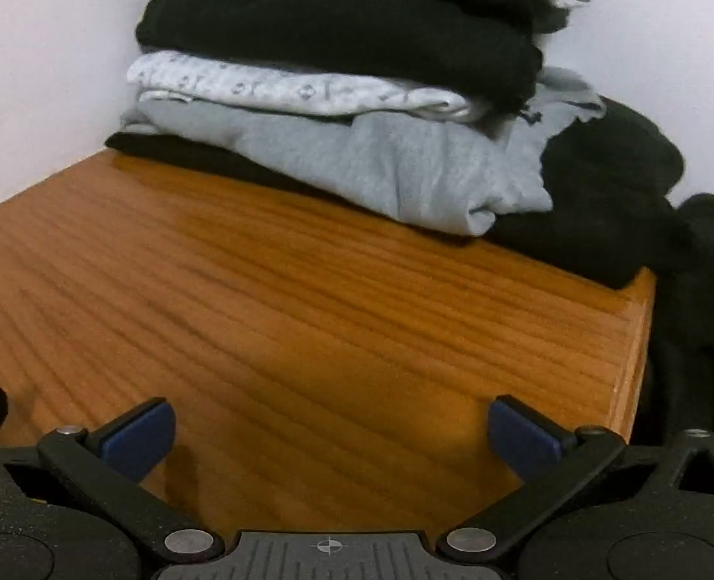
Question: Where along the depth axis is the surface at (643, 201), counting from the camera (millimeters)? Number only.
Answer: 258

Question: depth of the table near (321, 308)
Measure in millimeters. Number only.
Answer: 218

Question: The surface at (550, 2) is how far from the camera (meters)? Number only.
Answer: 0.239

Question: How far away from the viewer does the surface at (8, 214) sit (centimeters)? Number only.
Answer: 29.4

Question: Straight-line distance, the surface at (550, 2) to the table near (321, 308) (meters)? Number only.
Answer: 0.231

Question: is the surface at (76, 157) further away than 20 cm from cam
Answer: Yes

